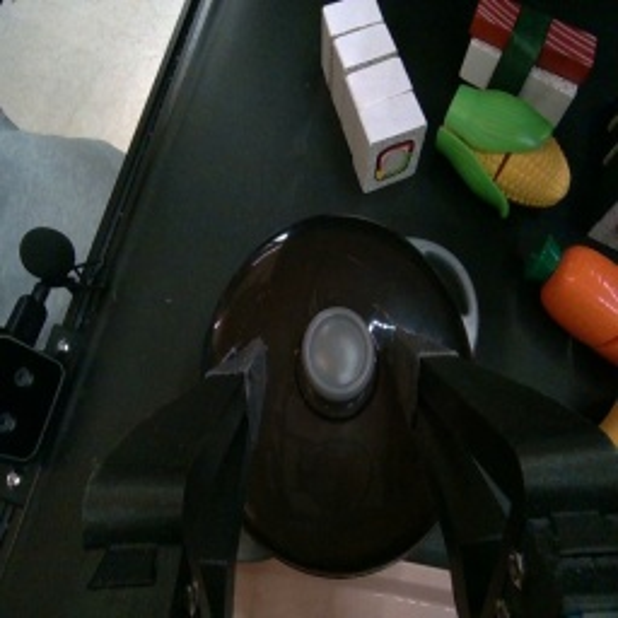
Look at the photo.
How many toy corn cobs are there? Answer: There is one toy corn cob.
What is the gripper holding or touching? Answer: The gripper's fingers are around the dark lid with a grey knob.
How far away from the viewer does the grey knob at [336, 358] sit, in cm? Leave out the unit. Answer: 16.2
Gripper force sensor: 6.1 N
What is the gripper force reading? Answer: 6.1 N
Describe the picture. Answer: A black gripper reaches over a dark lid with a grey knob on a black surface, with a toy corn cob, a toy carrot, white blocks and a red, white and green toy nearby.
